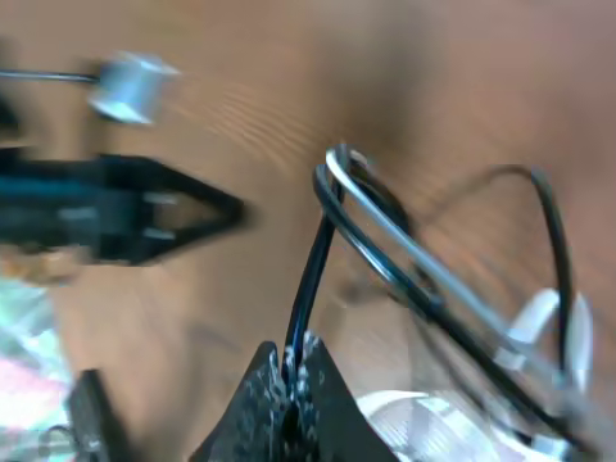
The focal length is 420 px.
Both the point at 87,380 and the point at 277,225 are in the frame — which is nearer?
the point at 277,225

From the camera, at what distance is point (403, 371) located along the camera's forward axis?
1.035 ft

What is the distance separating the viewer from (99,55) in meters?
0.731

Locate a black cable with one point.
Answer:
(308, 277)

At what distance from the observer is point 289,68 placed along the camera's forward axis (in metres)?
0.523

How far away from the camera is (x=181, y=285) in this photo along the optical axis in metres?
0.524

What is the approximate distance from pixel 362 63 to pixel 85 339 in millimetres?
580

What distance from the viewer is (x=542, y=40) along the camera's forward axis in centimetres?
32.9

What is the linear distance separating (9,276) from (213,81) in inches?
23.32

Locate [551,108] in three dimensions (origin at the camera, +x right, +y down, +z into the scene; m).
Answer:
(0.175, -0.088, 0.309)

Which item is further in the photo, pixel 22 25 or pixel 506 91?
pixel 22 25

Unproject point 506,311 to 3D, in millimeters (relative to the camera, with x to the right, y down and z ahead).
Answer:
(132, 53, 286)

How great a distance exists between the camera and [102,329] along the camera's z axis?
61.9 cm

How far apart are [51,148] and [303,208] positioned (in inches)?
23.15

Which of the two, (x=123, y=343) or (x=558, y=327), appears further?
(x=123, y=343)

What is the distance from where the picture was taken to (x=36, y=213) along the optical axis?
0.233 metres

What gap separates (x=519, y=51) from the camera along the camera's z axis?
0.337m

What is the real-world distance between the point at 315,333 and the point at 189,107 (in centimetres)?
45.4
